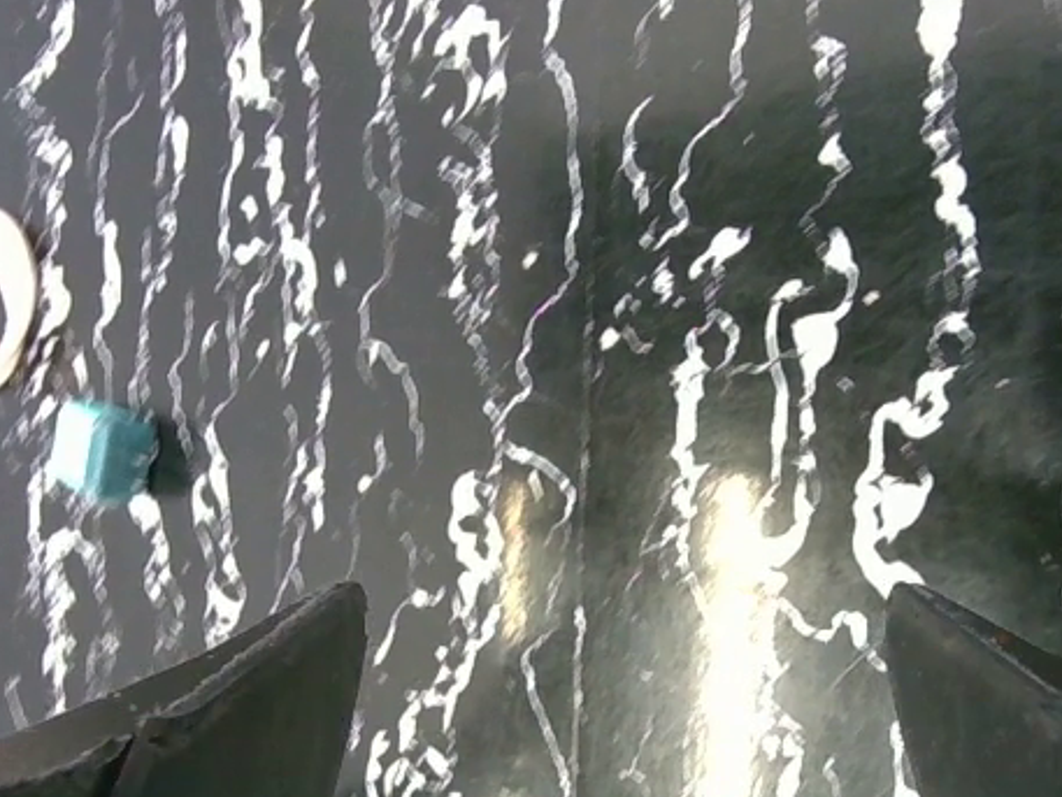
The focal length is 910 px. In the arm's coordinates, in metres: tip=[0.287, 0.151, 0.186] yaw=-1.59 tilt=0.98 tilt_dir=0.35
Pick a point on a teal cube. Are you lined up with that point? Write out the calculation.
Teal cube: pixel (101, 447)
Going straight down, the gripper lands at: (875, 555)
Offset right in the picture ≈ -0.374 m
Offset up in the picture ≈ 0.047 m
Picture right, in the arm's axes = (cos(yaw), sin(yaw)) = (cos(-1.59), sin(-1.59)) = (-0.019, -1.000)
Picture up, in the arm's axes = (-sin(yaw), cos(yaw)) = (1.000, -0.019)
Move = offset right · picture right + offset up · picture up = -0.374 · (-0.019, -1.000) + 0.047 · (1.000, -0.019) = (0.054, 0.373) m
Goal = tip + move = (0.287, 0.151) + (0.054, 0.373) = (0.341, 0.524) m
Distance to move = √(0.054² + 0.373²) = 0.377 m
Lined up (within 0.02 m)? 0.377 ≥ 0.02, so no
